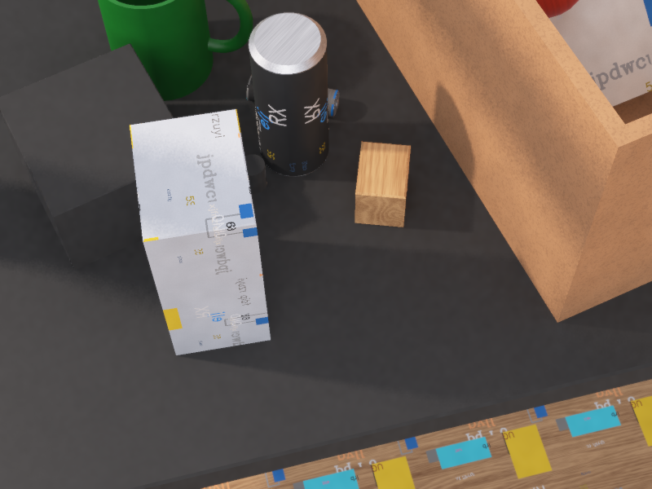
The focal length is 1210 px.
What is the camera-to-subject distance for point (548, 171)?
77.2cm

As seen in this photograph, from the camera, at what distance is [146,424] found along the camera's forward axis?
0.825 m

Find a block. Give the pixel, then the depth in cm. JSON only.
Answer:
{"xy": [382, 184], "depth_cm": 86.8}

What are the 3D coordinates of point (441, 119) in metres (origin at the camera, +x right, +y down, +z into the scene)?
(0.088, -0.095, 0.924)

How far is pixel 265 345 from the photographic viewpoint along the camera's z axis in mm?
853

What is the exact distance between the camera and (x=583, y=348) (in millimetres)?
849

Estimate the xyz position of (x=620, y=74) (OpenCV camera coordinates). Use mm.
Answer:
(216, -124, 887)

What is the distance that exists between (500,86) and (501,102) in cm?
1.2

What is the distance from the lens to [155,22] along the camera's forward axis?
87.8 cm

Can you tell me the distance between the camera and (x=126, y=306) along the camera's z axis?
2.855 ft

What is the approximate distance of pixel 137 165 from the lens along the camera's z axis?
0.736 metres

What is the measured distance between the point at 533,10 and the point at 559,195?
0.122m

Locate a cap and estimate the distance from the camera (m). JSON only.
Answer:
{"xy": [256, 173], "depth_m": 0.894}

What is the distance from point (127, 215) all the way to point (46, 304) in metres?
0.088

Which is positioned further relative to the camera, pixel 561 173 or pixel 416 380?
pixel 416 380

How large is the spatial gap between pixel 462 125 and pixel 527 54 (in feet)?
0.519

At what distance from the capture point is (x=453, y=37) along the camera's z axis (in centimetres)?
83.6

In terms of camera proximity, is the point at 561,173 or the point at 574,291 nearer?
the point at 561,173

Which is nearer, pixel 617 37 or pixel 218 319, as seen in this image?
pixel 218 319
